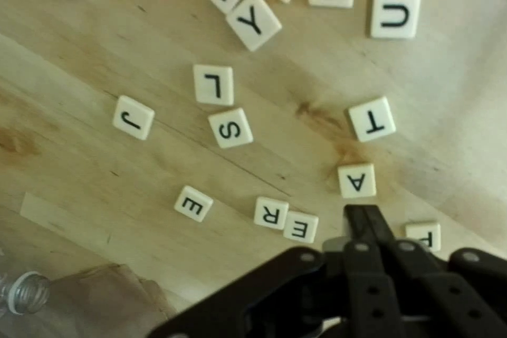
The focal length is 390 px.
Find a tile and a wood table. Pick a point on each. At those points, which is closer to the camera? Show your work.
Tile: at (357, 181), depth ≈ 20.8 cm
Wood table: at (54, 174), depth ≈ 23.8 cm
Comparison: 20.8 < 23.8
Closer to the camera: tile
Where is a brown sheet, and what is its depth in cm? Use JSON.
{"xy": [102, 311], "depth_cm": 29.8}
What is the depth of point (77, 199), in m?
0.25
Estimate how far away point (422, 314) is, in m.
0.10
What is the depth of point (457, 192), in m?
0.21
